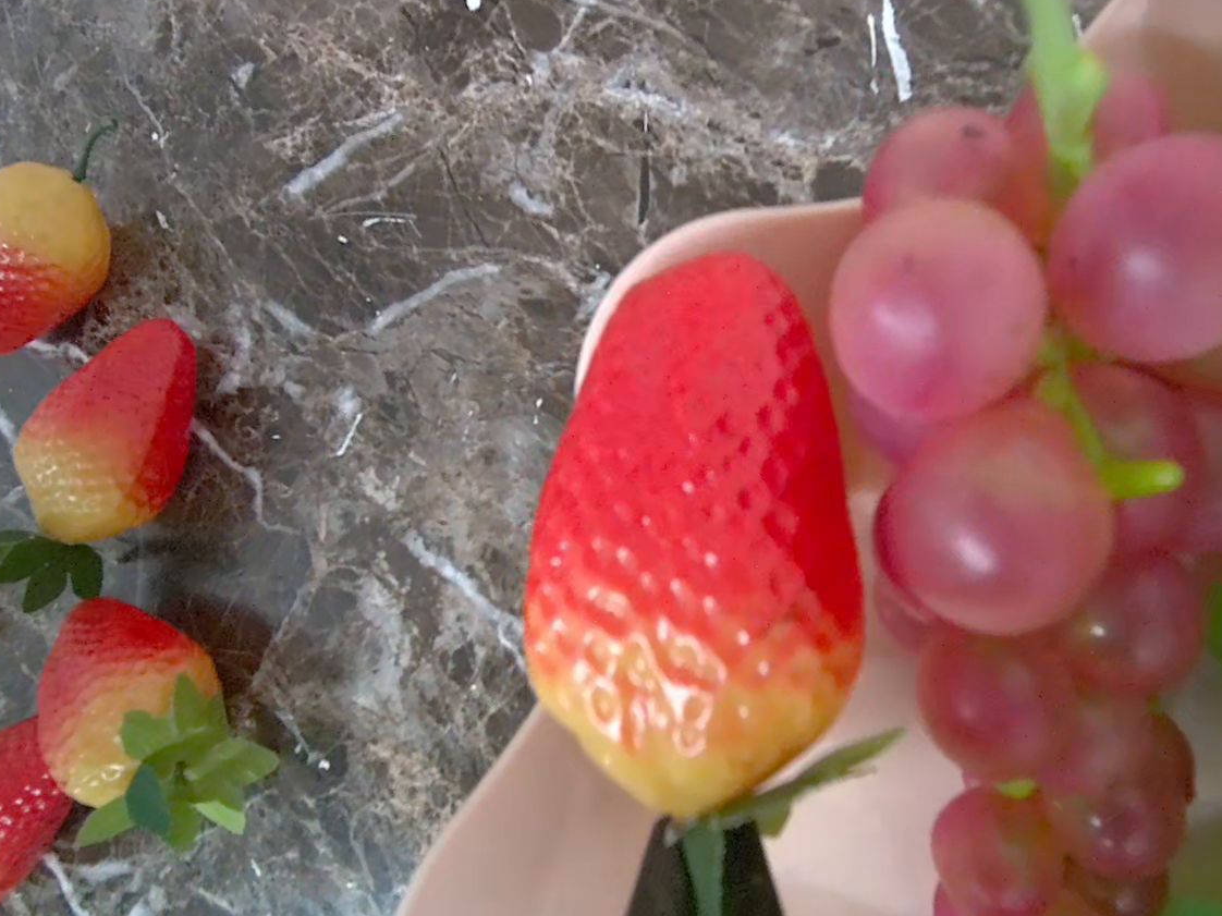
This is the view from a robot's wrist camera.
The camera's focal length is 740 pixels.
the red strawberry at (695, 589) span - 2.2 inches
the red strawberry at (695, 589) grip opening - 1.4 inches
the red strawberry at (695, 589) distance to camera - 2.8 inches
